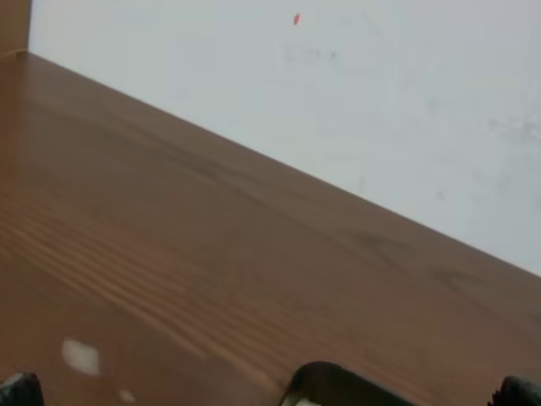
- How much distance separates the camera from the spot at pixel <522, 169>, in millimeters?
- Close to 546 millimeters.
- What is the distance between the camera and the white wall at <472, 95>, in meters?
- The depth is 0.536 meters.
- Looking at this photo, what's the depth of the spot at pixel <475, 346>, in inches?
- It's about 16.9 inches away.
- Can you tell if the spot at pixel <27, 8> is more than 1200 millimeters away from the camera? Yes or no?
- No
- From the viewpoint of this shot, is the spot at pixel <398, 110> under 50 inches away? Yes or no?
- Yes
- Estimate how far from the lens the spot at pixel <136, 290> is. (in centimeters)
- Approximately 36.9 centimeters.
